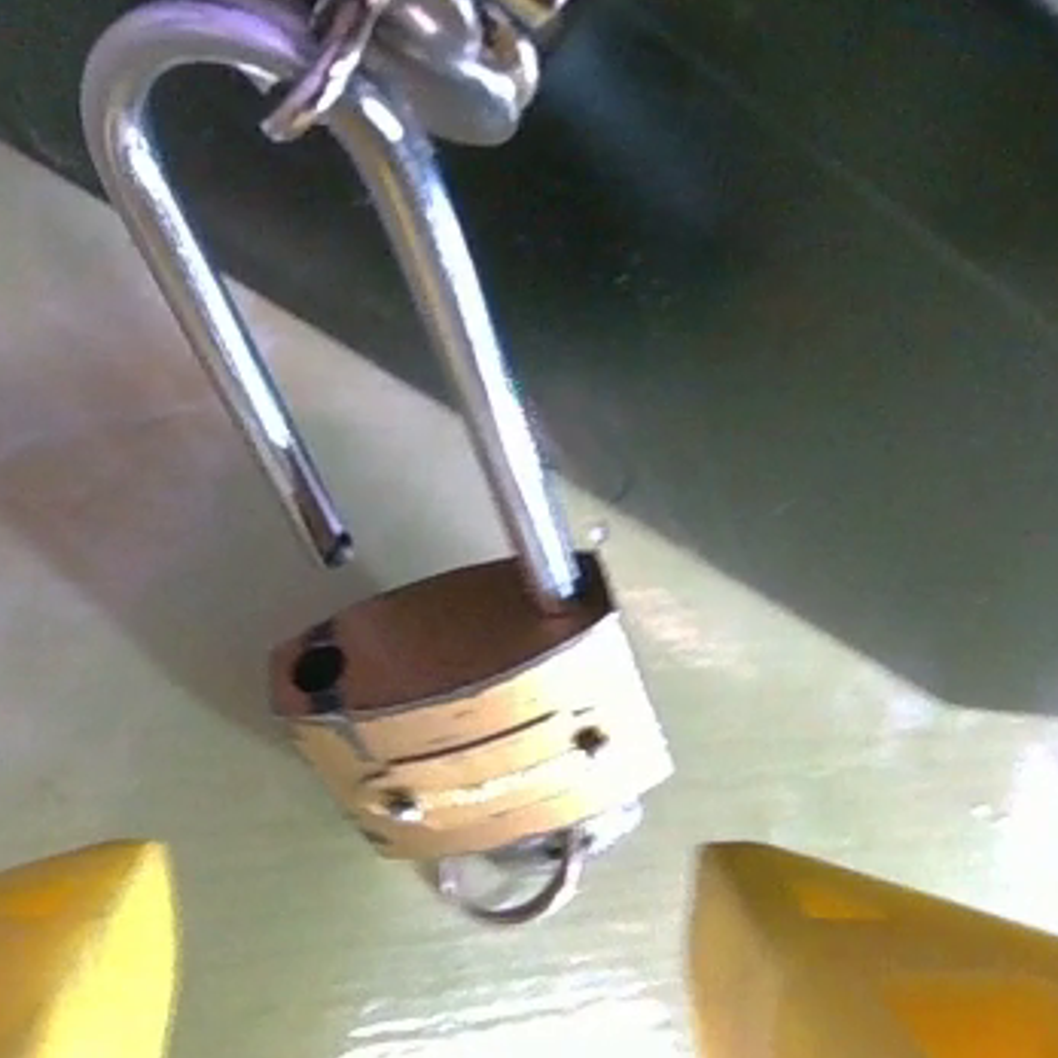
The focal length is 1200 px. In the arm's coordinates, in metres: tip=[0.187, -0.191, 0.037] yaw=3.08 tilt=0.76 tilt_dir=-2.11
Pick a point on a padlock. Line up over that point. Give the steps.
Padlock: pixel (461, 711)
Where the gripper would land: (428, 828)
Error right in the picture ≈ -0.002 m
Error up in the picture ≈ 0.010 m
Picture right, in the arm's axes = (cos(yaw), sin(yaw)) = (cos(3.08), sin(3.08)) = (-0.998, 0.062)
Picture up, in the arm's axes = (-sin(yaw), cos(yaw)) = (-0.062, -0.998)
Move = error right × picture right + error up × picture up = -0.002 × (-0.998, 0.062) + 0.010 × (-0.062, -0.998) = (0.001, -0.010) m
Goal = tip + move = (0.187, -0.191) + (0.001, -0.010) = (0.188, -0.201) m
Length of the move = √(0.001² + (-0.010)²) = 0.010 m
Already lined up (within 0.02 m)? 0.010 < 0.02, so yes
